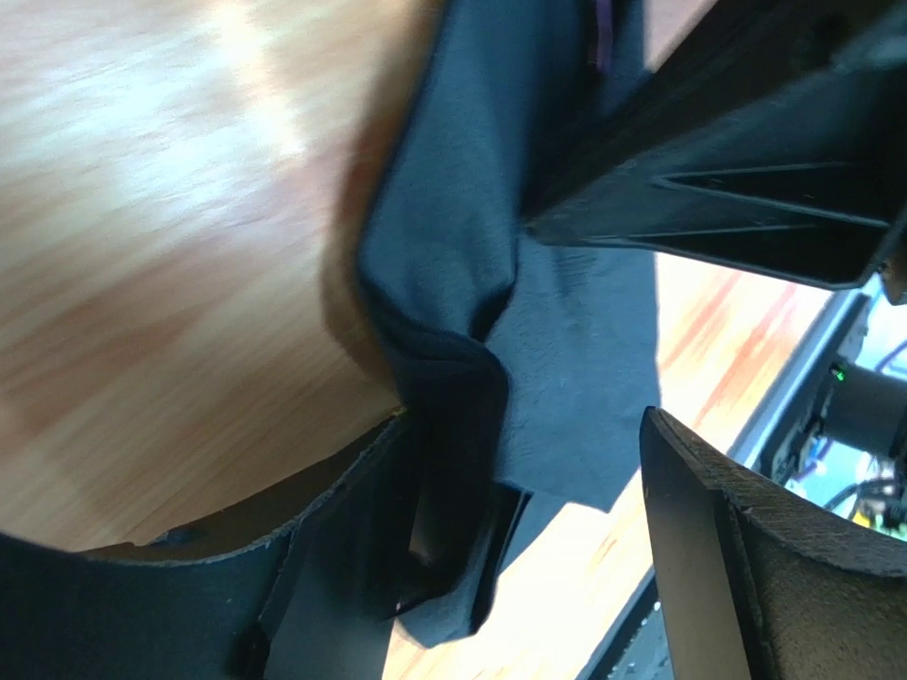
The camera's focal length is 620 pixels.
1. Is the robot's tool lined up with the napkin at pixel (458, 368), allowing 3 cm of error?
Yes
